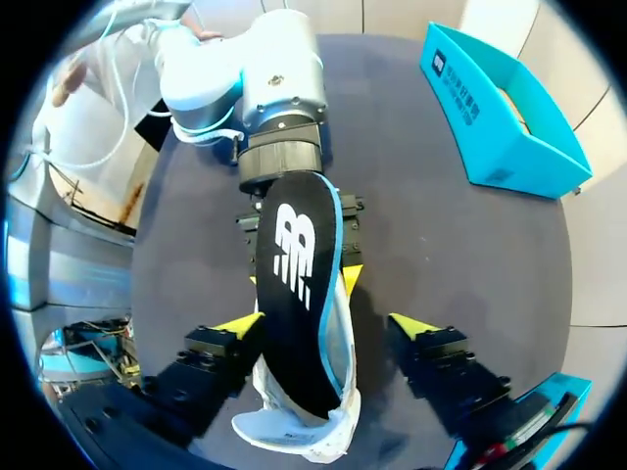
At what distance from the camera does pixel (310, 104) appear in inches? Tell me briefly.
6.6 inches from the camera.
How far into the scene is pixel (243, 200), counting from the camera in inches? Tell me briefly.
11.3 inches or so.
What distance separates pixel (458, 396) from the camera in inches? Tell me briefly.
Its depth is about 1.7 inches.
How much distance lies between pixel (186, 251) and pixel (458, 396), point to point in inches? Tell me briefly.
It comes to 14.3 inches.
